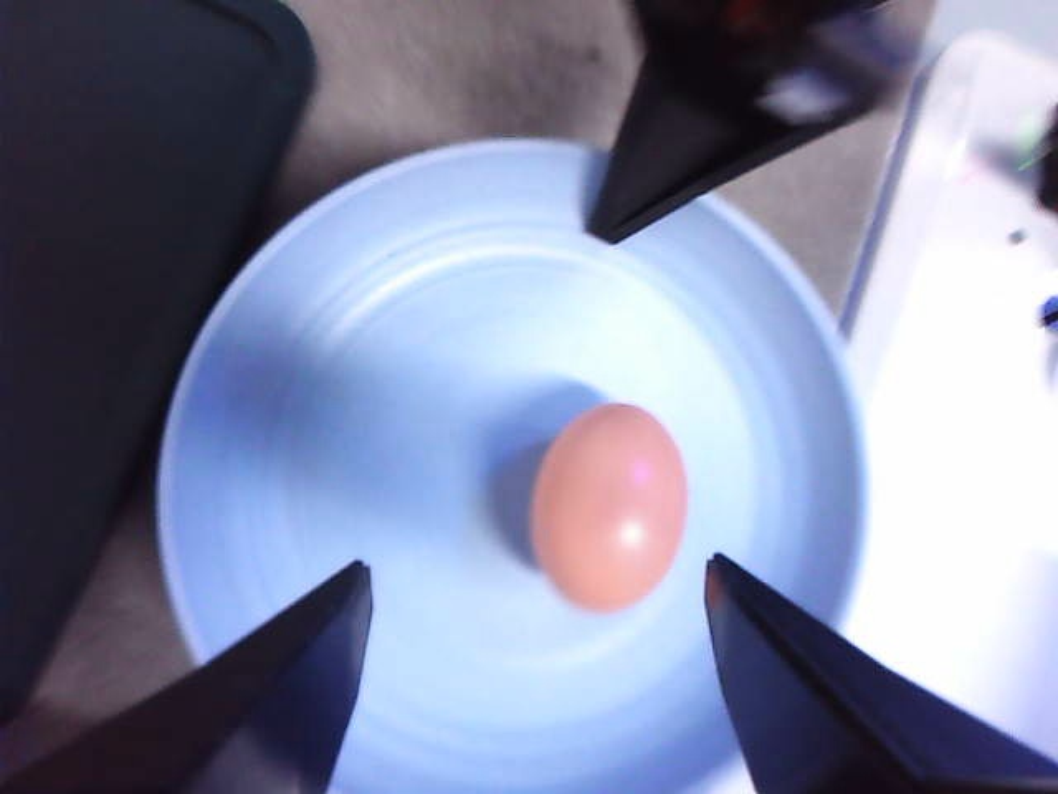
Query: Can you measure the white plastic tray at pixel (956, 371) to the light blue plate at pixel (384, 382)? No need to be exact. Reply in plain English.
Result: Straight-line distance, the white plastic tray at pixel (956, 371) to the light blue plate at pixel (384, 382): 9 inches.
